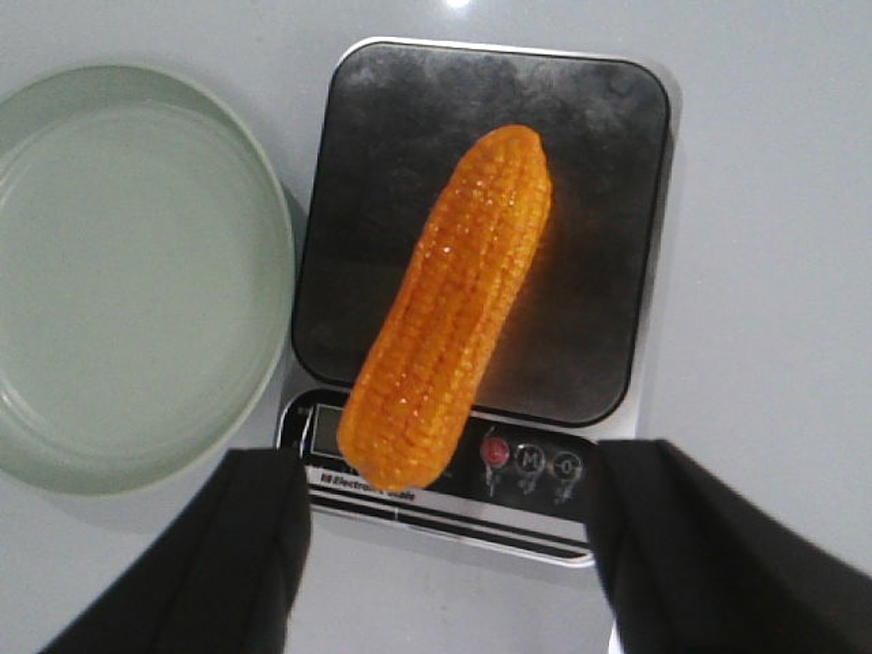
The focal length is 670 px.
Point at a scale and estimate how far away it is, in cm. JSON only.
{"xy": [410, 102], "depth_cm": 27.5}
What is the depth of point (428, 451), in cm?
22.9
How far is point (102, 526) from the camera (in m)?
0.330
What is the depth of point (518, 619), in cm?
29.4
